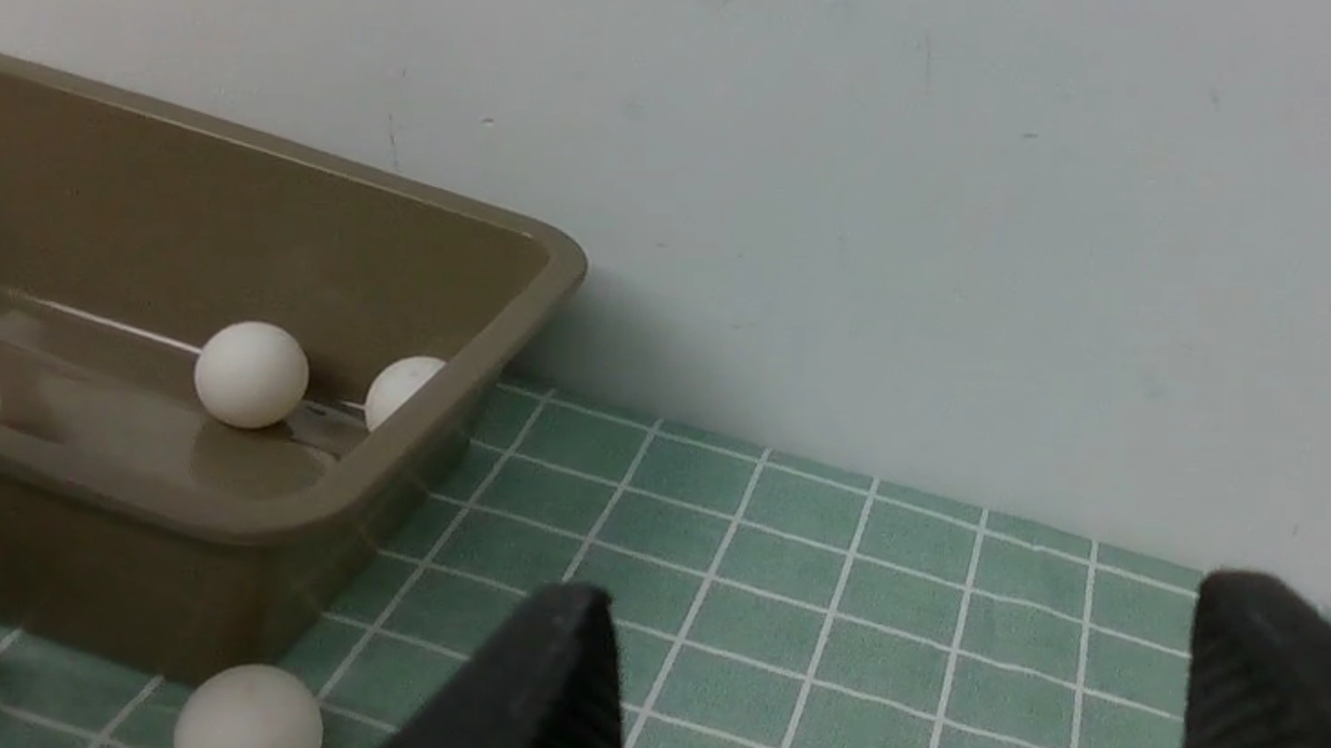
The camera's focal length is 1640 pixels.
Query: Please report the distance between the lens and the plain ball at (251,373). (in centimeters)
Result: 62.3
Query: 6.9 centimeters of clearance, enough for the plain ball at (251,373)? Return a boolean.
Result: true
